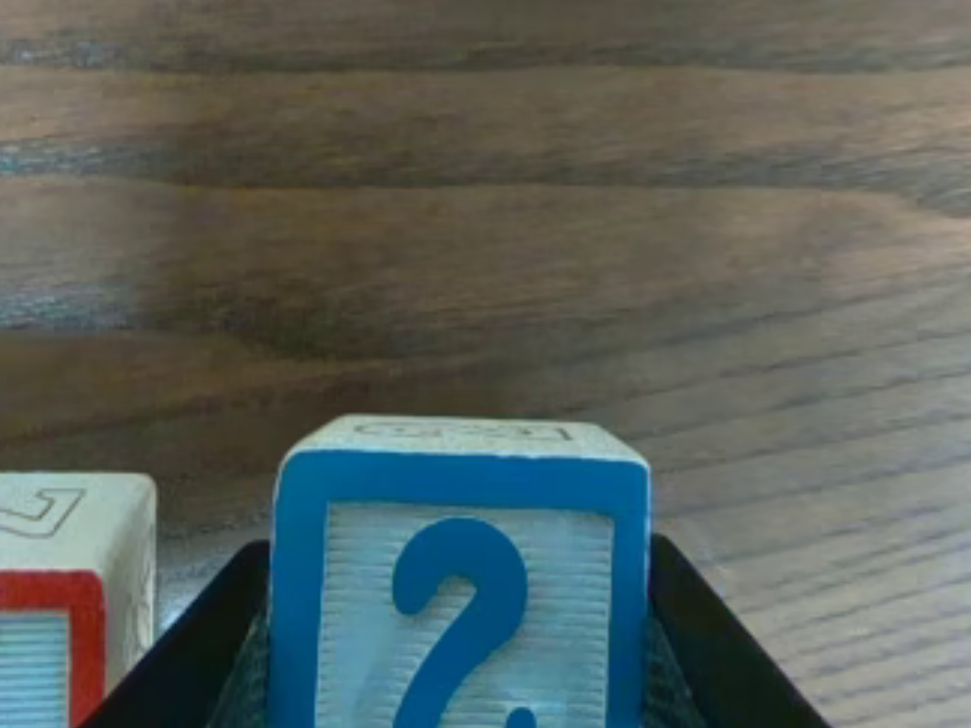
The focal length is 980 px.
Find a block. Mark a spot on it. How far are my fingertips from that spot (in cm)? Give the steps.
Where the fingertips would meet: pixel (436, 591), depth ≈ 9.5 cm
Block: pixel (460, 528), depth ≈ 7.6 cm
Forward = object depth - fingertip depth = 7.6 - 9.5 = -1.9 cm
Right of the fingertips ≈ 0.2 cm
Down from the fingertips ≈ -1.2 cm
Straight-line distance = √(forward² + right² + down²) = √((-1.9)² + 0.2² + (-1.2)²) = 2.3 cm
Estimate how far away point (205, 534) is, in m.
0.115
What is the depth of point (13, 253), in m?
0.110
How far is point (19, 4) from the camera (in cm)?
10.9
